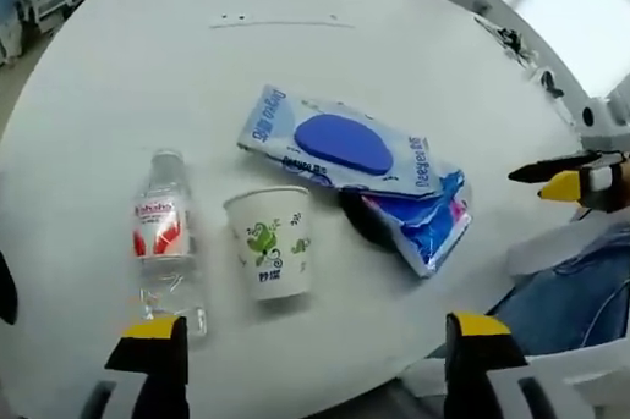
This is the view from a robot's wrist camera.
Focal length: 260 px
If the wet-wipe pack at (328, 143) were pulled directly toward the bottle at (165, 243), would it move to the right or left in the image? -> left
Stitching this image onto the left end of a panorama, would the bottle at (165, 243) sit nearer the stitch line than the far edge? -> no
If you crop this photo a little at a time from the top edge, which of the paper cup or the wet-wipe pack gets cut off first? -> the wet-wipe pack
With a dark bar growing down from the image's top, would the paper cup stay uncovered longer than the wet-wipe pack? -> yes
